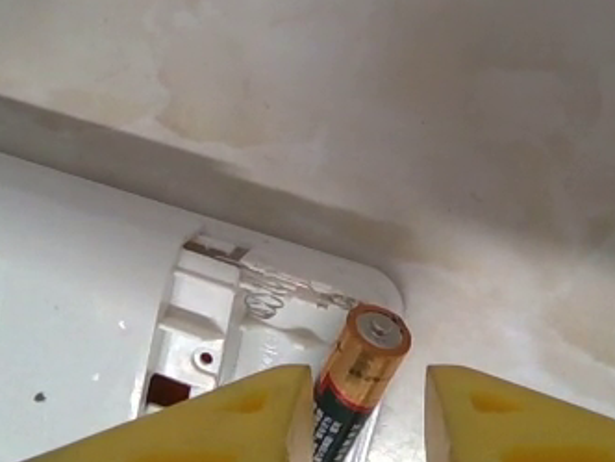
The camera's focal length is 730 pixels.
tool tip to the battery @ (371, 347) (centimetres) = 1.2
